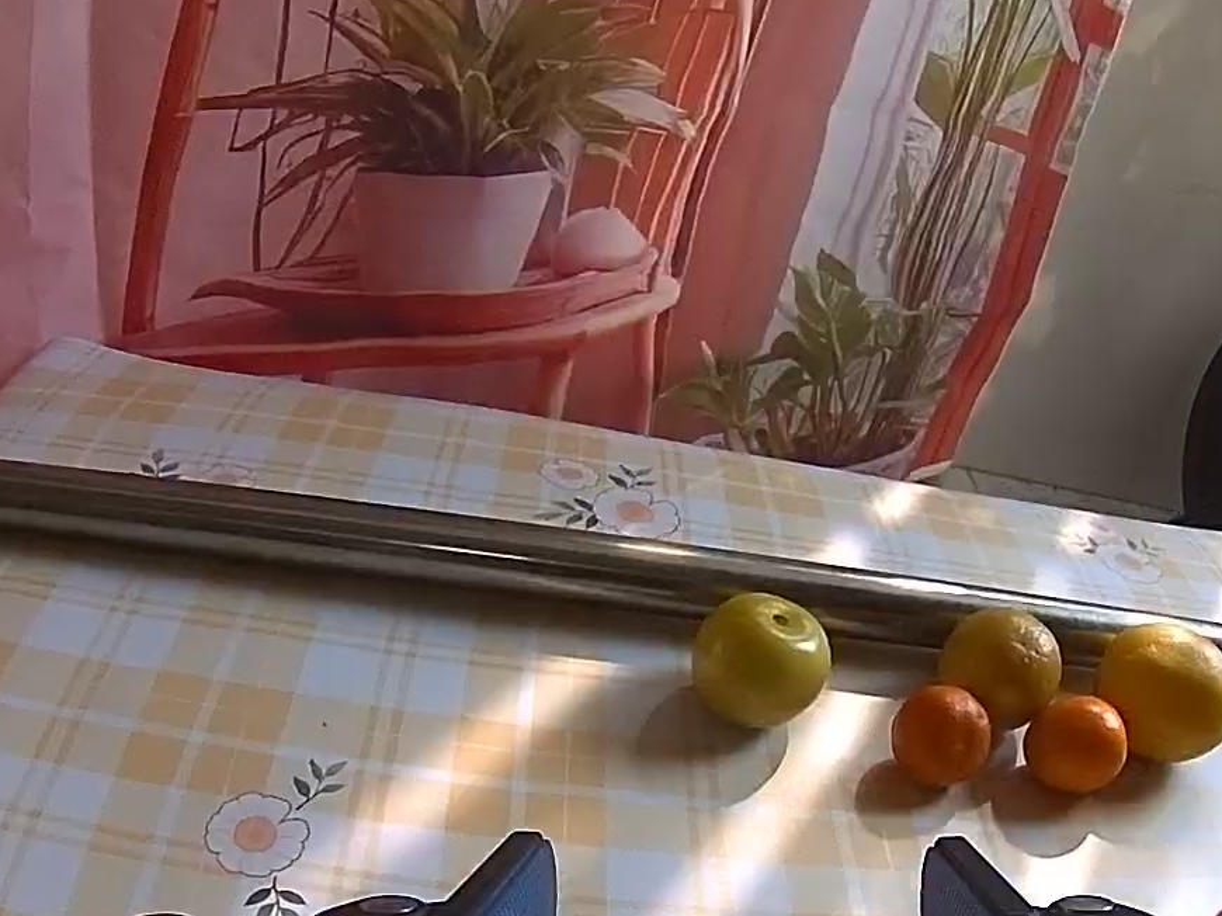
If a robot mixed up left and right and fetched what it thought was the left one of the green round fruit at x=756, y=655 and the lemon at x=1162, y=675 in this image, which would it bring, the green round fruit at x=756, y=655 or the lemon at x=1162, y=675? Answer: The lemon
If this photo were printed on clear film and viewed from the back, would the lemon at x=1162, y=675 be on the left or right of the green round fruit at x=756, y=655? Answer: Left
